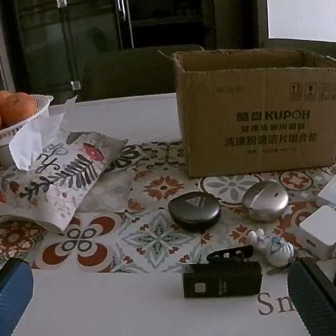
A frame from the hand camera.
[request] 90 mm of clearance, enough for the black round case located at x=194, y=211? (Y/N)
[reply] Y
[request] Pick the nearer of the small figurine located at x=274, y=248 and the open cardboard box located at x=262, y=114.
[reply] the small figurine
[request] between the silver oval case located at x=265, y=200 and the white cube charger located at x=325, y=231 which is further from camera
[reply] the silver oval case
